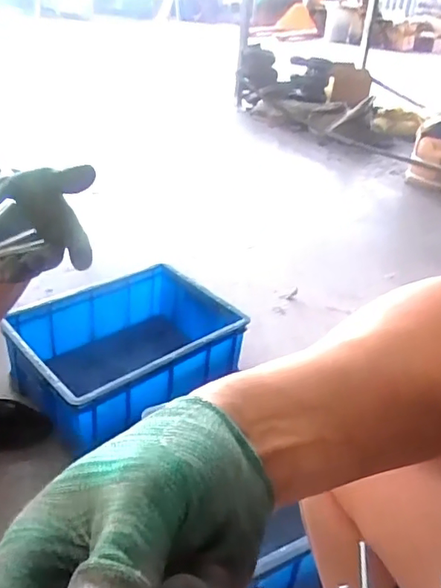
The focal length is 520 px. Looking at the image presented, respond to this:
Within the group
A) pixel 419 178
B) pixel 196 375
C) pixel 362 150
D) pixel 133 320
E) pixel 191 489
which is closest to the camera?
pixel 191 489

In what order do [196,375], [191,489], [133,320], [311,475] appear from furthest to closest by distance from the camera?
[133,320] > [196,375] > [311,475] > [191,489]

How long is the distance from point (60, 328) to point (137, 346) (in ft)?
0.59

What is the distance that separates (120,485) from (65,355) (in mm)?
993

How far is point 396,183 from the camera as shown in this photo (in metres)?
2.31

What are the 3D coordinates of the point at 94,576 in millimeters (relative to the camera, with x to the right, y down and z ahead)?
(-38, 86, 161)

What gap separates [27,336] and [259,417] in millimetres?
905

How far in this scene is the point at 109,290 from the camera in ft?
3.72

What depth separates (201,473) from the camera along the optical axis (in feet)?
0.64

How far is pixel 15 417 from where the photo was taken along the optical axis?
92.7 cm

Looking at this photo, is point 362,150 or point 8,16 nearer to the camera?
point 8,16

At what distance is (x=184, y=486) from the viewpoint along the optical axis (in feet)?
0.61

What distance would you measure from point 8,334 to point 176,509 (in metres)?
0.84

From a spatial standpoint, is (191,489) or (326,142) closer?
(191,489)

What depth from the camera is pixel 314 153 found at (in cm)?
272.8

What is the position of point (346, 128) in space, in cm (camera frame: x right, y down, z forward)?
(62.6, -82.2, 258.3)

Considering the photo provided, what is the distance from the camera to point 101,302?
3.720 feet

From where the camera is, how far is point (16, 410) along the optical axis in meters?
0.94

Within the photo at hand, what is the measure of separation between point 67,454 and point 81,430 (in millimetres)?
72

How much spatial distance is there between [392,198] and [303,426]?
2.16m

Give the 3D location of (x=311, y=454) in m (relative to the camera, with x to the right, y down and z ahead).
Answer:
(0.046, 0.080, 0.264)

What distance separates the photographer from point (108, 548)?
16.7 cm

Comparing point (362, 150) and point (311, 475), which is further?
point (362, 150)
